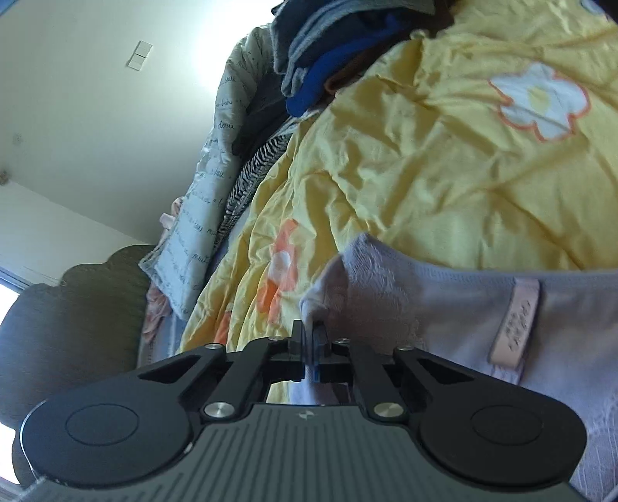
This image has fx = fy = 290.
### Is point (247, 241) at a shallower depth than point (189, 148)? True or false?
true

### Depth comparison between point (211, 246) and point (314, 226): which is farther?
point (211, 246)

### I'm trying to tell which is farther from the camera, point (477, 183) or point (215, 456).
point (477, 183)

